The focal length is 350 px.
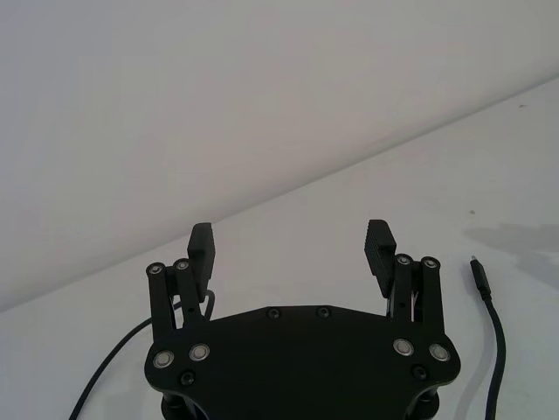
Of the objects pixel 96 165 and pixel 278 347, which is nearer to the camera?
pixel 278 347

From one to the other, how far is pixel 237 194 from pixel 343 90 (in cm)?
21.7

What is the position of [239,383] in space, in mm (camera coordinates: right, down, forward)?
(-11, 50, 99)

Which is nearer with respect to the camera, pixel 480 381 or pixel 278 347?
pixel 278 347

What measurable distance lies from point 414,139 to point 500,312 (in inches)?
13.91

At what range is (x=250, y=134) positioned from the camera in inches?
18.15

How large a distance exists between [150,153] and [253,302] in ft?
0.704

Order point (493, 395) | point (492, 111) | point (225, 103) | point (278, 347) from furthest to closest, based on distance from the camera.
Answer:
1. point (492, 111)
2. point (225, 103)
3. point (493, 395)
4. point (278, 347)

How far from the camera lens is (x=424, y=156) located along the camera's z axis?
1.664 feet

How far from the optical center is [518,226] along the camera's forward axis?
13.49 inches

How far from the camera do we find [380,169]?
0.515 meters

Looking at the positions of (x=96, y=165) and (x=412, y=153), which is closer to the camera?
(x=96, y=165)

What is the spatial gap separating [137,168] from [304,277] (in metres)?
0.236

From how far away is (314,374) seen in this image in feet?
0.328

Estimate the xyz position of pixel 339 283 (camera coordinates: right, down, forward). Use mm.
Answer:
(64, 76, 364)

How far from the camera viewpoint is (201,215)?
1.549ft

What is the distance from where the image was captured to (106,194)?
1.333 ft

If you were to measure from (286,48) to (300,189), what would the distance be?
196mm

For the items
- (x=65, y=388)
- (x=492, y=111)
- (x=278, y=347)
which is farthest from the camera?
(x=492, y=111)

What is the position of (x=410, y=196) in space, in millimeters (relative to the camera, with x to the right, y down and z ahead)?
(168, -19, 436)

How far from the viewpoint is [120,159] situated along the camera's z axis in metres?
0.400

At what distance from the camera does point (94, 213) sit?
40.9 cm

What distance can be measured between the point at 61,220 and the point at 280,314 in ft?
1.234
